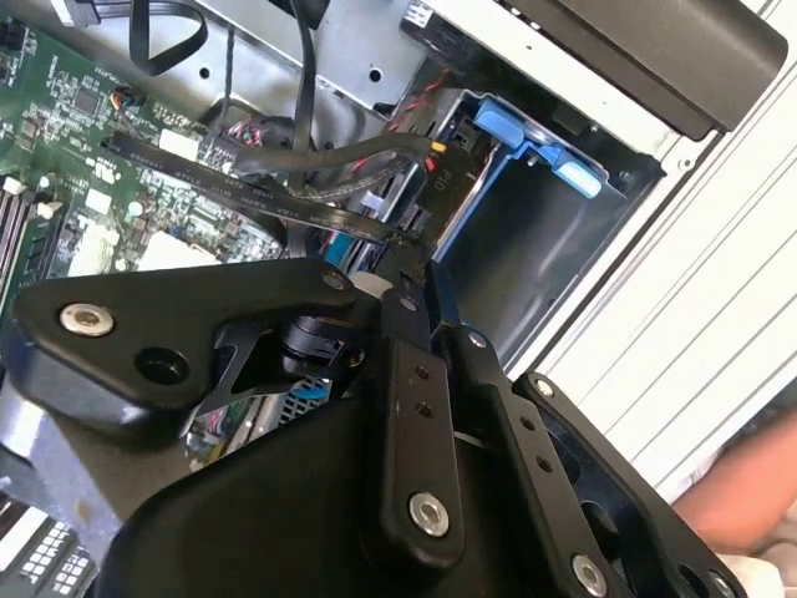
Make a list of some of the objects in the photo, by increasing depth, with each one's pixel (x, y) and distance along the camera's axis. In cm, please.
black plastic part: [143, 381], 6.4 cm
black plastic part: [654, 543], 8.2 cm
black plastic part: [699, 66], 13.9 cm
green motherboard: [69, 206], 30.0 cm

